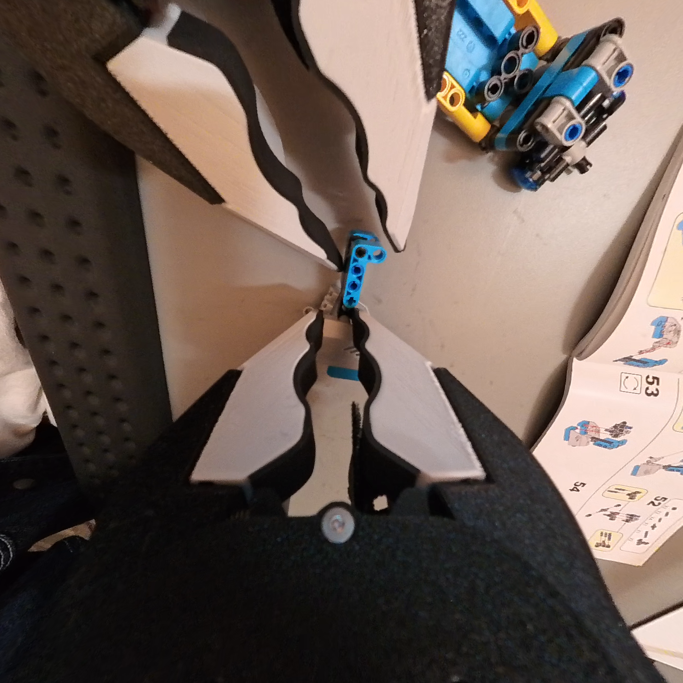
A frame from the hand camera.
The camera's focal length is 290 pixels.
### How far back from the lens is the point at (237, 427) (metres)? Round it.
Around 0.07 m.

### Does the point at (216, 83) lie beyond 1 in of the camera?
yes

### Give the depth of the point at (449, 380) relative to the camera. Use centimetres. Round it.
9 cm.

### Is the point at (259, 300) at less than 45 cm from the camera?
yes

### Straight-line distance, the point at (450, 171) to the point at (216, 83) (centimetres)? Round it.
I get 11 cm.

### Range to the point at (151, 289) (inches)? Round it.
I'd say 8 in.

